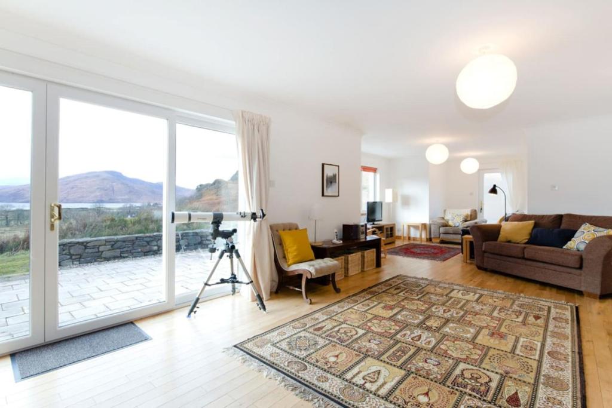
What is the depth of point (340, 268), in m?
4.453
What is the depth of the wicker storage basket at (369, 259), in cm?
495.7
